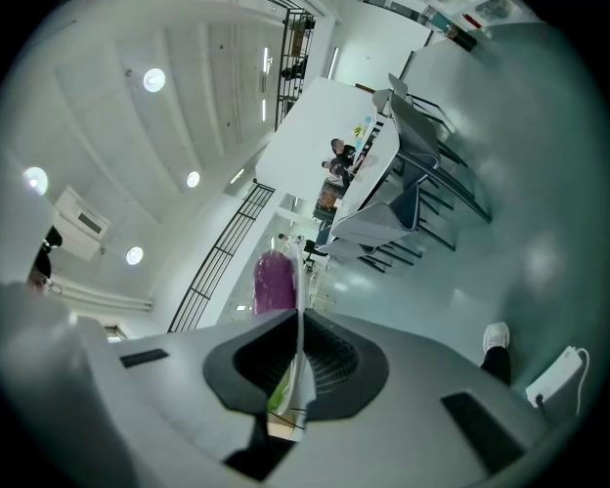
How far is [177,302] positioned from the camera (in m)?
3.766

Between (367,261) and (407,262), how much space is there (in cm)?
46.4

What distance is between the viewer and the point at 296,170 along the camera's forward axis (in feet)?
15.431

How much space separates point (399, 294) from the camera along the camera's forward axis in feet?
3.892

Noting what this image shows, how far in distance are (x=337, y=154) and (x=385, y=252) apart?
214.4 cm

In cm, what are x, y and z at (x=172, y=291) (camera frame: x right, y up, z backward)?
(-441.1, -163.0, -383.4)

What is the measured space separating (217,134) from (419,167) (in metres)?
7.618

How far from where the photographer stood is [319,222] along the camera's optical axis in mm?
5629

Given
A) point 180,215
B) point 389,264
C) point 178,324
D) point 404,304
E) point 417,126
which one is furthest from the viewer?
point 180,215

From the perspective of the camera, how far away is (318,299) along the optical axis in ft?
10.634

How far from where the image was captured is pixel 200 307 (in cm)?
393.0

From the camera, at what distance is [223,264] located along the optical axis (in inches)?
179.58

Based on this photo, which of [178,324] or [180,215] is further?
[180,215]

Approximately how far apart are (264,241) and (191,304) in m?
3.426

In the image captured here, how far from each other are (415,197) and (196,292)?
5646mm

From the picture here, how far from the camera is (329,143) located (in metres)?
3.459

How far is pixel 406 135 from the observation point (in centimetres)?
56.1

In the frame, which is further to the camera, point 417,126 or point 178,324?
point 178,324

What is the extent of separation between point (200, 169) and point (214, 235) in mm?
3334

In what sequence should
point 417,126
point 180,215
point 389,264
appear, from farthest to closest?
point 180,215
point 389,264
point 417,126

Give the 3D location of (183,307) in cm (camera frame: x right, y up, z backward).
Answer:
(-392.5, -208.5, -377.9)

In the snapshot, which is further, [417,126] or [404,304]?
[404,304]

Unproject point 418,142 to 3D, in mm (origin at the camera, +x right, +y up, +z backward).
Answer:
(588, 518, -558)
